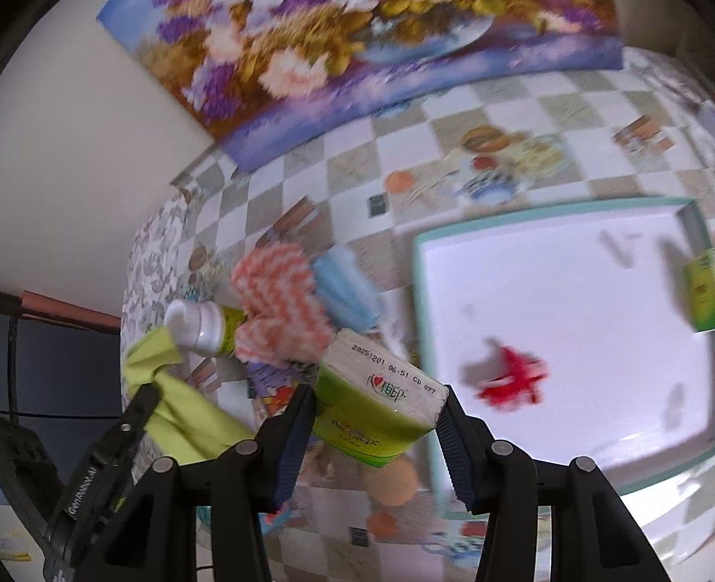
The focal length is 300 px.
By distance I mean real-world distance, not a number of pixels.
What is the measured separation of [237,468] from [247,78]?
39.9 centimetres

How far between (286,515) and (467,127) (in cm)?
47.4

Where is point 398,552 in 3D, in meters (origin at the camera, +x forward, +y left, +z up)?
(0.200, -0.037, -0.253)

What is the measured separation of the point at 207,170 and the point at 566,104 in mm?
552

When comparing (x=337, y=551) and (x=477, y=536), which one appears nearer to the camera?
(x=477, y=536)

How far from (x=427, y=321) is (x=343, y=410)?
0.140 metres

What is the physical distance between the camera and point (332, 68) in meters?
0.280

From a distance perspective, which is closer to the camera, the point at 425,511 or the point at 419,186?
the point at 425,511

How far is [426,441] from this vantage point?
0.223 metres

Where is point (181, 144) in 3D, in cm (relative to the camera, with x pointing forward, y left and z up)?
(44.4, 34.0, 28.9)

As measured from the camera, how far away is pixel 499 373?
0.208 meters

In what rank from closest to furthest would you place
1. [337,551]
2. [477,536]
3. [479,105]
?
1. [477,536]
2. [337,551]
3. [479,105]

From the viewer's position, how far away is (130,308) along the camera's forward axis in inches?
21.31

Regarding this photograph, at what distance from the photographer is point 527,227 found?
0.217 m

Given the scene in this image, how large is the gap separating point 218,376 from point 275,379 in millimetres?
128

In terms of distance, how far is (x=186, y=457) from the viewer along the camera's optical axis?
0.154 metres

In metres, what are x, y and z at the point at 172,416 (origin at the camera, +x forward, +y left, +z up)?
(0.166, 0.133, -0.085)

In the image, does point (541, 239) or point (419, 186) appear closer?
point (541, 239)

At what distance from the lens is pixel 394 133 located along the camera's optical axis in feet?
1.017

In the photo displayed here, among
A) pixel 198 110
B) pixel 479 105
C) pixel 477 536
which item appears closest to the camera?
pixel 477 536

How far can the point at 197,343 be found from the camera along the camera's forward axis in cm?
25.6

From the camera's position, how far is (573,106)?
218 millimetres

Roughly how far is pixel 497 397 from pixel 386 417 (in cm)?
12.6
